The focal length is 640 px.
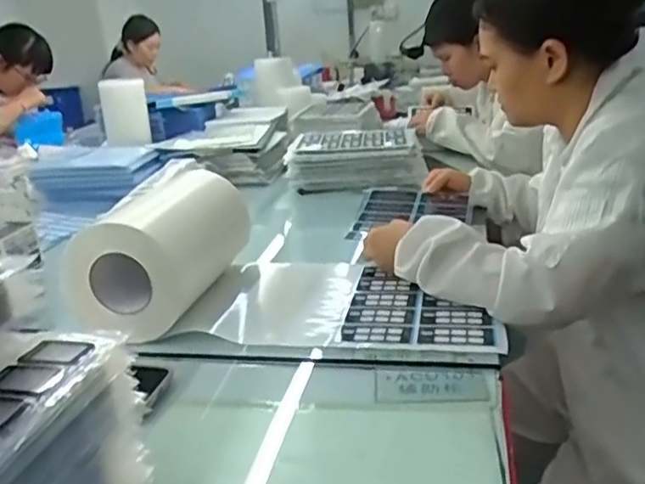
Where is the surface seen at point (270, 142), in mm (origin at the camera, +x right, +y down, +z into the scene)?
(-145, -276, 1772)

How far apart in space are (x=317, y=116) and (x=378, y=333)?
1.25 metres

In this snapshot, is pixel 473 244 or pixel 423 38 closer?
pixel 473 244

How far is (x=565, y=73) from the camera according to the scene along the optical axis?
36.70 inches

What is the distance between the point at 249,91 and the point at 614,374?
1.65m

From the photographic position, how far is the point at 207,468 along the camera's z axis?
1.946 ft

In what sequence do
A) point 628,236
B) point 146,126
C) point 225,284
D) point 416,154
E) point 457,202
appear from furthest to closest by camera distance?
point 146,126
point 416,154
point 457,202
point 225,284
point 628,236

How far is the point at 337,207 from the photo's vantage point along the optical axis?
148.0 cm

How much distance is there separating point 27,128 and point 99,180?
1.37m

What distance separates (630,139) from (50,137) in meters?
2.41

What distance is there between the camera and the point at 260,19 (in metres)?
2.62

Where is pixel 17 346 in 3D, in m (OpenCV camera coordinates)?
(-0.257, 0.088, 0.538)

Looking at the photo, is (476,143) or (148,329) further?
(476,143)

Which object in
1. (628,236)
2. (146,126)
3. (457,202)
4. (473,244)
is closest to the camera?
(628,236)

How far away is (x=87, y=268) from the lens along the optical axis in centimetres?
79.1

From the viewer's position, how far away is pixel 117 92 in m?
1.79

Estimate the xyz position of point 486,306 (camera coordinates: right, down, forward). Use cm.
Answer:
(20.5, 8.1, 79.8)

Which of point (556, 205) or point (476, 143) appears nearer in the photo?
point (556, 205)

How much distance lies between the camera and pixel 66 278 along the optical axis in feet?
2.64

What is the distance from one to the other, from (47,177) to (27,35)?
4.268 feet

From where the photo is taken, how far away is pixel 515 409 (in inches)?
43.71

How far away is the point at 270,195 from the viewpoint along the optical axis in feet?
5.07

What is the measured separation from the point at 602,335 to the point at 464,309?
20.6 centimetres
